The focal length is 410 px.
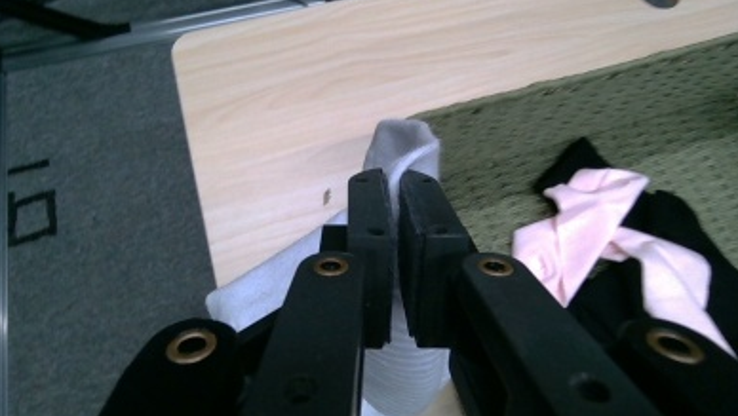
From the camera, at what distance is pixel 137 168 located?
103.8 centimetres

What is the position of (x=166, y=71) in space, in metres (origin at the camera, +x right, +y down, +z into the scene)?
(-0.570, -0.386, 1.135)

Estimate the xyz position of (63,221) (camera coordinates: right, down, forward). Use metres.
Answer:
(-0.747, 0.032, 0.981)

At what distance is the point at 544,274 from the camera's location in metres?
0.350

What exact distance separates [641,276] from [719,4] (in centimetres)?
38.6

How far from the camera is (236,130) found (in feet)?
1.295

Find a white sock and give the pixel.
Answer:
(404, 149)

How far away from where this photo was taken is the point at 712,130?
0.421 m

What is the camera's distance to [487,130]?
324 millimetres

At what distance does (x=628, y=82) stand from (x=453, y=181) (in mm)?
157

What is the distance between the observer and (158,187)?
1.024 meters

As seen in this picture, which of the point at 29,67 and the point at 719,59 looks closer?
the point at 719,59

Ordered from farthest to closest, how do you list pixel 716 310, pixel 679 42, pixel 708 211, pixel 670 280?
pixel 679 42
pixel 708 211
pixel 716 310
pixel 670 280

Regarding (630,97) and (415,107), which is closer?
(630,97)

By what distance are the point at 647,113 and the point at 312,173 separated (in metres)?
0.331

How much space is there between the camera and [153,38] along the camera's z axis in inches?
46.06

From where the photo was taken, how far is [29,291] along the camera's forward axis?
923 millimetres

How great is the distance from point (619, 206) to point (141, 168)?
105.5 centimetres
